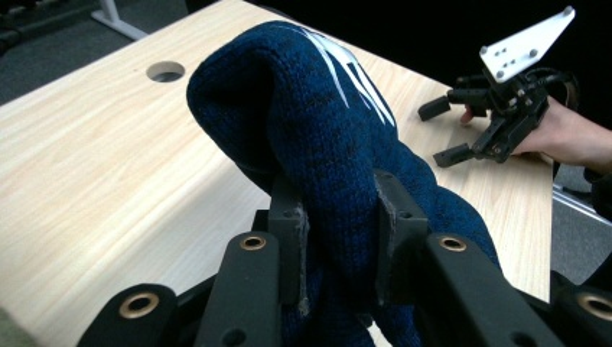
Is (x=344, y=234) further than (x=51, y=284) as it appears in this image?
No

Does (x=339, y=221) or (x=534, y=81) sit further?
(x=534, y=81)

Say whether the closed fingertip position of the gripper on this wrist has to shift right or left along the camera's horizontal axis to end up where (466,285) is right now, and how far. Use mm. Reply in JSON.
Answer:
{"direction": "right", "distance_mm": 21}

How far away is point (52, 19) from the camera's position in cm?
161.1

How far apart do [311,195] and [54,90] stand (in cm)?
43.8

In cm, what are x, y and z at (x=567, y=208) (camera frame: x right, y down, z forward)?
(107.9, 14.5, 128.0)

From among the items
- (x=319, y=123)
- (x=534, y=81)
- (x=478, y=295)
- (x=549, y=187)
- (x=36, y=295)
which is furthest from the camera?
(x=549, y=187)

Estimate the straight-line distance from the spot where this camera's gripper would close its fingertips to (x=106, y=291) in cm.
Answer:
23.6

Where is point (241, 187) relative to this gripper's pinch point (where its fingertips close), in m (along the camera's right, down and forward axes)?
(-0.077, 0.007, 0.217)

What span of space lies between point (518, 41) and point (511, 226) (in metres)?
0.197

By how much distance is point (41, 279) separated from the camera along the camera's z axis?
0.248 m

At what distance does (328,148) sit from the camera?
8.4cm

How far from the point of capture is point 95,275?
25.6 cm

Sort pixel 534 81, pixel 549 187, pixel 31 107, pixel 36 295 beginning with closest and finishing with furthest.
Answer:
pixel 36 295, pixel 534 81, pixel 31 107, pixel 549 187

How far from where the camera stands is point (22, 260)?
0.255 meters

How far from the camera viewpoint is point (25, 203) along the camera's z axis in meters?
0.286

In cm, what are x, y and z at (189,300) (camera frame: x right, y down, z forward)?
(-2.6, 2.8, 6.8)

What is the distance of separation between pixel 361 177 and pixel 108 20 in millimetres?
2019

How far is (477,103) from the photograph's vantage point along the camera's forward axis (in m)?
0.395

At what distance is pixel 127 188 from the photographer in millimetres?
310

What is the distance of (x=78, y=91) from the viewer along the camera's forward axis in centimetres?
38.3

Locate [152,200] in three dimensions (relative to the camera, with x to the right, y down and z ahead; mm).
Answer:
(-151, 26, 306)

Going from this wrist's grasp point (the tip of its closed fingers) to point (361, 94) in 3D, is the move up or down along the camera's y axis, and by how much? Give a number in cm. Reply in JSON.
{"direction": "up", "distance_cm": 3.9}

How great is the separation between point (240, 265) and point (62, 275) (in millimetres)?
271

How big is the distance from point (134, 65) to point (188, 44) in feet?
0.292

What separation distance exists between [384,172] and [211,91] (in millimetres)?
63

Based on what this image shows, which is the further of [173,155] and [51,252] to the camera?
[173,155]
